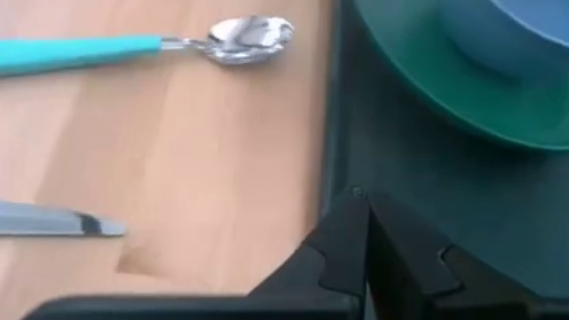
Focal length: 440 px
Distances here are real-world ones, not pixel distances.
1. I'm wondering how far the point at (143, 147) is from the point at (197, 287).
approximately 3.3 inches
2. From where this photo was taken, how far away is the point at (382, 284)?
approximately 3.3 inches
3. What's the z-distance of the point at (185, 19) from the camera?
approximately 11.7 inches
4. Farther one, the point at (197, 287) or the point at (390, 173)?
the point at (390, 173)
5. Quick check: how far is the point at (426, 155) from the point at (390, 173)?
approximately 1.3 inches
